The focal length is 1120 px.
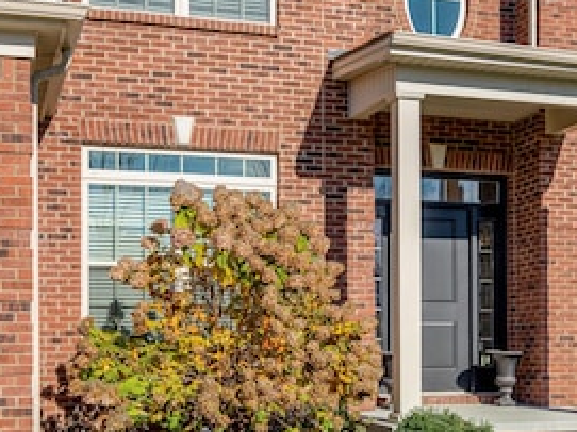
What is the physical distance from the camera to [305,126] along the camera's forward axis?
1159 centimetres

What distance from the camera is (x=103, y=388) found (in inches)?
332

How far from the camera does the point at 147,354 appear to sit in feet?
29.2

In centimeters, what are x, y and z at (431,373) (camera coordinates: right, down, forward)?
(157, 174, 1229)

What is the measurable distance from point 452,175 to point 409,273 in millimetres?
2671

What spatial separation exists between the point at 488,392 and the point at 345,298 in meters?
2.10

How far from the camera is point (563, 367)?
11931 millimetres

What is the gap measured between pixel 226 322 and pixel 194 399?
1055mm

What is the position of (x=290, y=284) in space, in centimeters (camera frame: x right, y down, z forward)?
(2, 55, 907)

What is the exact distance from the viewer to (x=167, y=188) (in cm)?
1115

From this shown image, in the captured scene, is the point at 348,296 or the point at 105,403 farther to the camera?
the point at 348,296

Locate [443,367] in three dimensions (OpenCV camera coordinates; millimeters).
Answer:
(1727, 1683, 12352)

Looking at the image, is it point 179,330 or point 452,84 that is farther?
point 452,84

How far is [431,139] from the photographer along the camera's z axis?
40.2 feet

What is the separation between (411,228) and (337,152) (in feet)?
5.67

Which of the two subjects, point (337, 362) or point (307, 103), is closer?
point (337, 362)

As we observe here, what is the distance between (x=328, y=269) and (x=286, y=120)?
2.61m

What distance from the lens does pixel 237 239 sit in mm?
9019

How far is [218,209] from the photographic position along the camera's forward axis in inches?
360

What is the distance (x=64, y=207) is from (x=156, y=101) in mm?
1362

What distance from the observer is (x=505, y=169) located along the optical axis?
12.6m
